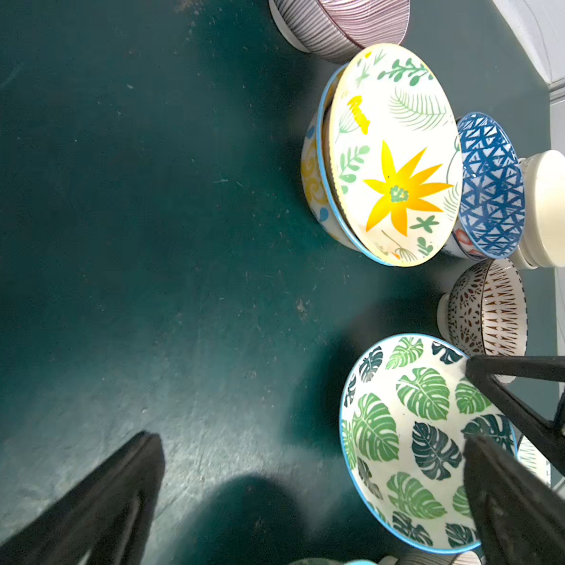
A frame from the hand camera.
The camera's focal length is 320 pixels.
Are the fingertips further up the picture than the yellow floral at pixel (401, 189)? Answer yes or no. No
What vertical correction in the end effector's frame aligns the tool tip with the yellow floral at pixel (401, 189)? Up 1.4in
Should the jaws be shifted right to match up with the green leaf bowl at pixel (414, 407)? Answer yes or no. Yes
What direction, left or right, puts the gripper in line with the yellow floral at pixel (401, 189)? Right
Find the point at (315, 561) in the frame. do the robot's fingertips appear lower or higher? Higher
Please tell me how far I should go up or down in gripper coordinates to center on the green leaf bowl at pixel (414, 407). Down 4.0in
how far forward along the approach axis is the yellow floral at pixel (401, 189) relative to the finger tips 6.8in
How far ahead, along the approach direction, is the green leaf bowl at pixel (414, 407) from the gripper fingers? 4.2in
